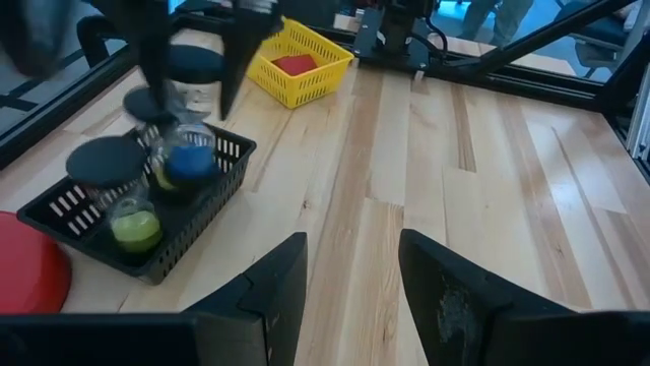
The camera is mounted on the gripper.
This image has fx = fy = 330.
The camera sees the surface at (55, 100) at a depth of 38.6cm.
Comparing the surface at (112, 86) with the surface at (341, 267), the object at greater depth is the surface at (112, 86).
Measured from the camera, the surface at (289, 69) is 46.9cm away.
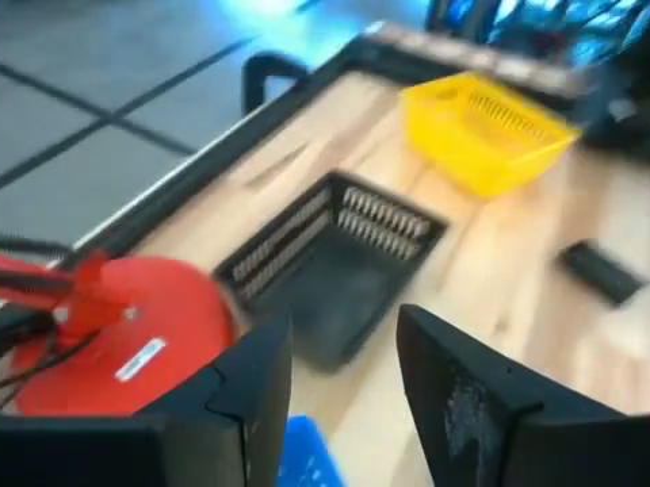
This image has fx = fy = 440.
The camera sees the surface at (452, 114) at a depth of 54.6cm.
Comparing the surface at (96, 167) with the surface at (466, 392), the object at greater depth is the surface at (96, 167).
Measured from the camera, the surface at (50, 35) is 260.9cm away.
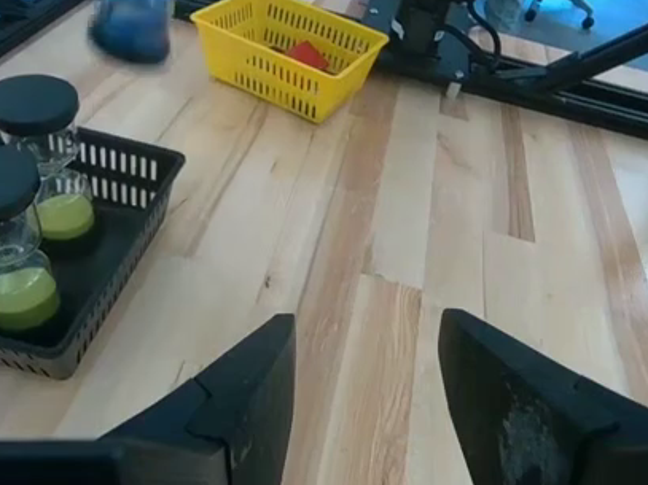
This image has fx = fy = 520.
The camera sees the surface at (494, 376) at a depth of 8.0cm.
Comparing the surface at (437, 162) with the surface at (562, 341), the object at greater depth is the surface at (437, 162).
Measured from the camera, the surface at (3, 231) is 22.6cm away.
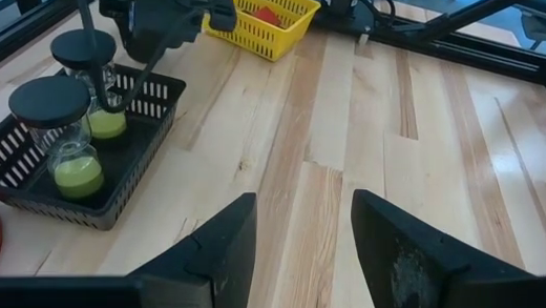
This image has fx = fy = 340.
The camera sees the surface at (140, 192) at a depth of 30.2cm.
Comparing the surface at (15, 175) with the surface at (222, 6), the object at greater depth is the surface at (222, 6).
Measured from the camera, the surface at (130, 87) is 32.8cm away.
